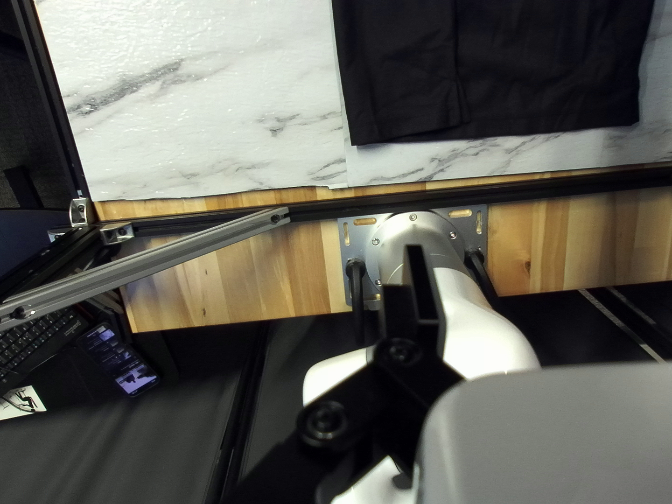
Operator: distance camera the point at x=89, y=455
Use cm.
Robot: Roughly 91.9 centimeters.
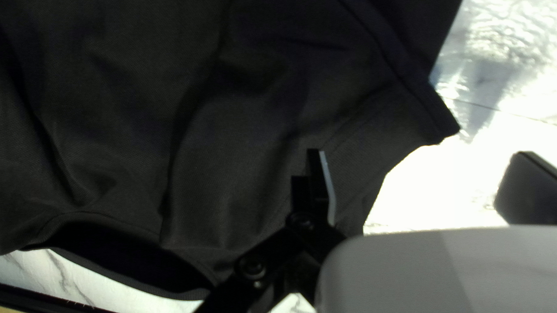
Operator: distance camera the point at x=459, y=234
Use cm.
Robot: Roughly 7.6 centimeters.
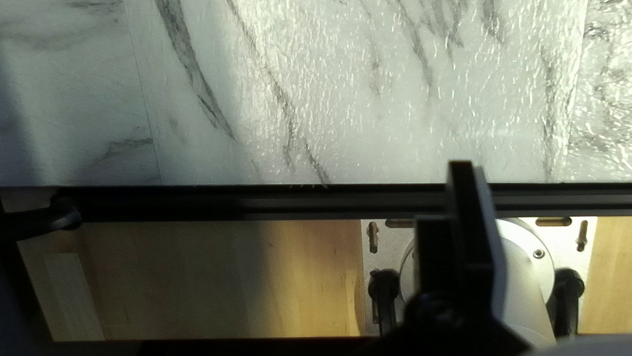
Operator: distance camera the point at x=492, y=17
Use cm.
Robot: Roughly 42.8 centimeters.
